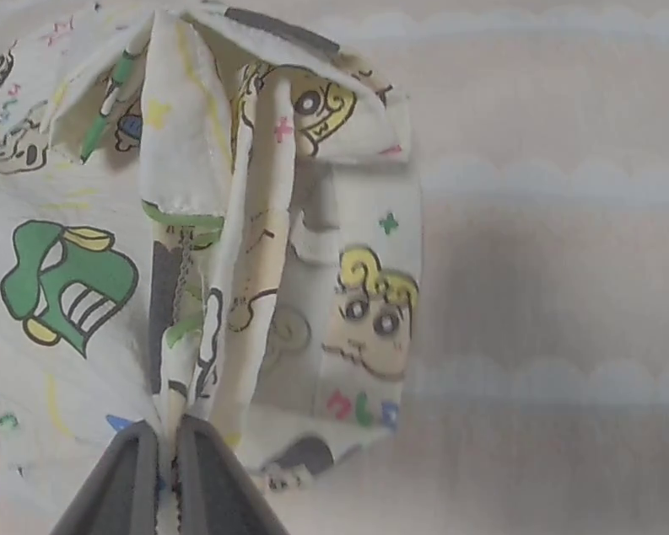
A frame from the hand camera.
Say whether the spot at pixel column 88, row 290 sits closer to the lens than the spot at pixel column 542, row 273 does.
Yes
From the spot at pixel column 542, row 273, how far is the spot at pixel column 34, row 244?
18.0 cm
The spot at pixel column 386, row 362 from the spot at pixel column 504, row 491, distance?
6.2 cm
